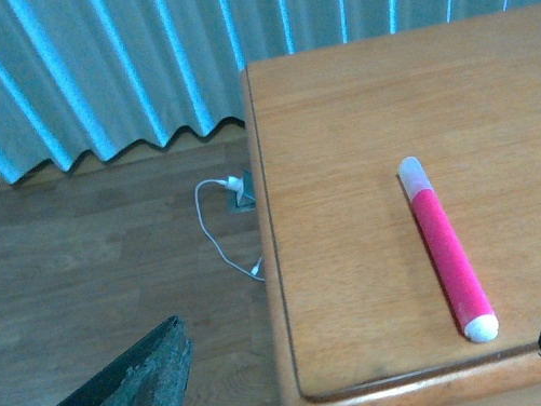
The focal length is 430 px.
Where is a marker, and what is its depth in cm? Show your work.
Position in the image: (446, 253)
Edges: (430, 257), (460, 243)
Span in pixels = √((460 − 430)² + (257 − 243)²) = 33 px
Actual span ≈ 1.7 cm
Distance from the camera = focal length × actual span / span in pixels = 430 × 1.7 / 33 = 22.2 cm
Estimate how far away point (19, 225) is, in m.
1.181
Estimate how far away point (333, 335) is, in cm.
21.0
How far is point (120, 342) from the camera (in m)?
0.872
